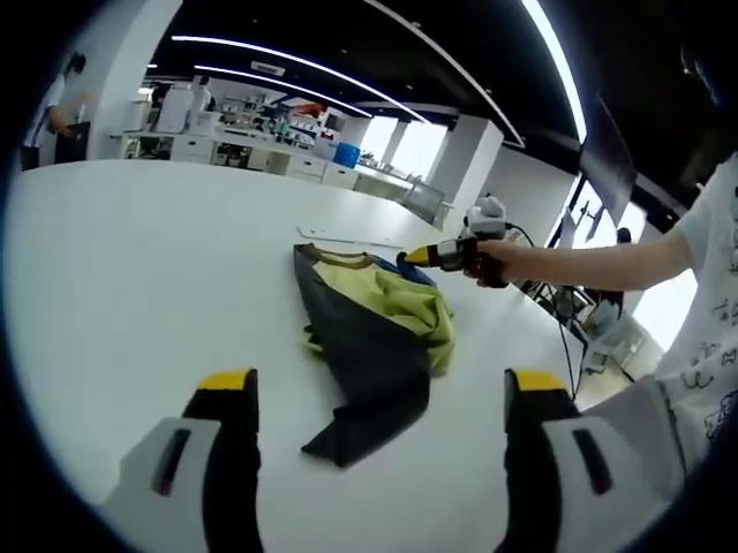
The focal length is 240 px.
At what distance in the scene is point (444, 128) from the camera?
16.719 feet

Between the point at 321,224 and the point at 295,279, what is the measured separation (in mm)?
276

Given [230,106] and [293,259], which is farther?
[230,106]

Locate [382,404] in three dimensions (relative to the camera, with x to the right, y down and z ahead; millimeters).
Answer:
(2, 125, 199)

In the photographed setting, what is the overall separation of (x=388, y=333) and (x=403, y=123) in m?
6.970

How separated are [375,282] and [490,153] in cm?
495.7

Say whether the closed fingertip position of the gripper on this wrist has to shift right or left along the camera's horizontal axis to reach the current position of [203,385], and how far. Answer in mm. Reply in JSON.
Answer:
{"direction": "left", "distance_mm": 74}

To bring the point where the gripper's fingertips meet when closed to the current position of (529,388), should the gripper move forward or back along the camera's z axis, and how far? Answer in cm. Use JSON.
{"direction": "back", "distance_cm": 4.5}

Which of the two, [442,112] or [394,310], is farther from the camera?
[442,112]

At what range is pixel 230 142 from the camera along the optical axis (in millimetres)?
1763

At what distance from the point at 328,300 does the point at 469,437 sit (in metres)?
0.240

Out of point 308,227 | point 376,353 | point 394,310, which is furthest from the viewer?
point 308,227

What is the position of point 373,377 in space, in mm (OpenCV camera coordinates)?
(-6, 101, 212)

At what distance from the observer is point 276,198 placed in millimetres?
645

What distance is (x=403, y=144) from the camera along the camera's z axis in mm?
5942

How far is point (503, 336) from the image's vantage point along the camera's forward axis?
0.440m

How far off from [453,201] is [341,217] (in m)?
4.095

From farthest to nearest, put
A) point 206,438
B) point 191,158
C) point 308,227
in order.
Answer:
point 191,158 → point 308,227 → point 206,438

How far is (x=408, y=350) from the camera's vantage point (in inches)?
9.83

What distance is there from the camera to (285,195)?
0.707 meters

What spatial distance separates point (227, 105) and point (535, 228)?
8.094 metres

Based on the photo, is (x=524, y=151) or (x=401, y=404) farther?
(x=524, y=151)

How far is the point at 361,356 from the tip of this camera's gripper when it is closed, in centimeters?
11.3

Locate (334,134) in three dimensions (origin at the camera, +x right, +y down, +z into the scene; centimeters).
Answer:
(-103.0, -312.3, 492.2)

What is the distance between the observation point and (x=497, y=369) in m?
0.338

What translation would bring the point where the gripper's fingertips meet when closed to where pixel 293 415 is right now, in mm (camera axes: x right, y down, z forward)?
(-71, 74, 47)

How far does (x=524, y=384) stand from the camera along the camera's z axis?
0.273ft
